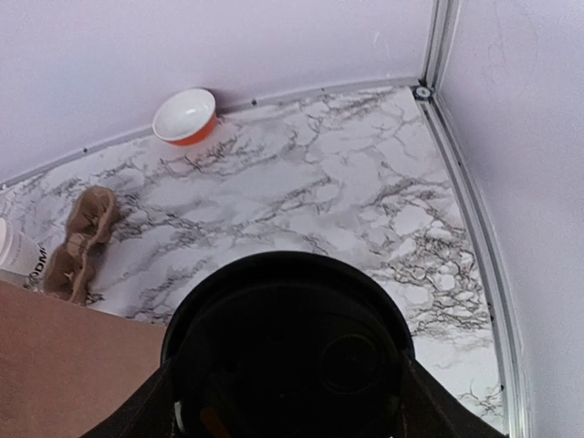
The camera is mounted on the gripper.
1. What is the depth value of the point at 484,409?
28.4 centimetres
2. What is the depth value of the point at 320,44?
46.8 centimetres
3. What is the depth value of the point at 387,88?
51.7 centimetres
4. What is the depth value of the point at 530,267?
31.6 centimetres
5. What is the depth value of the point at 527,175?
30.6 centimetres
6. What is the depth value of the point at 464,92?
42.3 centimetres
